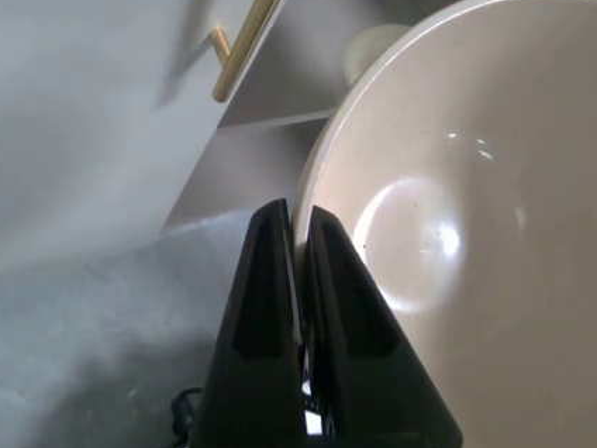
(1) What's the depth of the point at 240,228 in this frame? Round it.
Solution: approximately 88 centimetres
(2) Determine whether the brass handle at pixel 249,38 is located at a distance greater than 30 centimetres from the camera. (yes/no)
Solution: no
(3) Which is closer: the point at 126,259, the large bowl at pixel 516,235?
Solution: the large bowl at pixel 516,235
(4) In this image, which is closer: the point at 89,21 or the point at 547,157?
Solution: the point at 547,157
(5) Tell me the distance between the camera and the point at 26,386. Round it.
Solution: approximately 64 centimetres
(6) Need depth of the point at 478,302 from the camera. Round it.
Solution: approximately 19 centimetres
